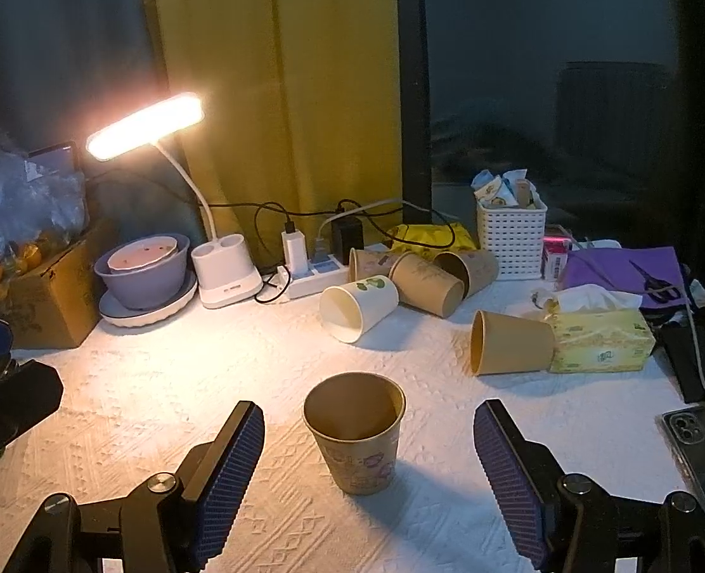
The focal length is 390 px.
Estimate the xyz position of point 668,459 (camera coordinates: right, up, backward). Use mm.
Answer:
(283, -153, -238)

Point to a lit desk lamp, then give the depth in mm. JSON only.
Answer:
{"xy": [145, 125], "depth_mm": 383}

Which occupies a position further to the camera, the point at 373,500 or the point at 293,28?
the point at 293,28

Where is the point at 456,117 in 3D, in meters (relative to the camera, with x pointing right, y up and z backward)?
(0.175, 0.293, -0.613)

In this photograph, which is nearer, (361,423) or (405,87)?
(361,423)

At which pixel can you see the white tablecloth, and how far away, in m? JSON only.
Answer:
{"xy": [310, 547], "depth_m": 0.240}

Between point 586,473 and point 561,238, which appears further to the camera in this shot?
point 561,238

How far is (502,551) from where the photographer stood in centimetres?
21.8

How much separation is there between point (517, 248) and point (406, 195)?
0.661ft

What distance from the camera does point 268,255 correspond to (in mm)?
628

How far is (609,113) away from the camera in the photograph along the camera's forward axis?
0.637 m

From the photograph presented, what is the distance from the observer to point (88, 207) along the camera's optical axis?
57.3 centimetres

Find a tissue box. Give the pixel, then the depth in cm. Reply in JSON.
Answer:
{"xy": [602, 334], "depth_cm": 34.2}

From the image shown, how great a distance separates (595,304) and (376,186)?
36.3 centimetres

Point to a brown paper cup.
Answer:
[358,432]

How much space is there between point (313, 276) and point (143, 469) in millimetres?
360

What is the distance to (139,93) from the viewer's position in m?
0.454

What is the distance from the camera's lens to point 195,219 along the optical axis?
59.3 cm

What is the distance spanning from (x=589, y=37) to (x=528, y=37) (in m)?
0.151

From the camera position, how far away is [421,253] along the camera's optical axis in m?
0.566

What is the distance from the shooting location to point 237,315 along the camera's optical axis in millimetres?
537
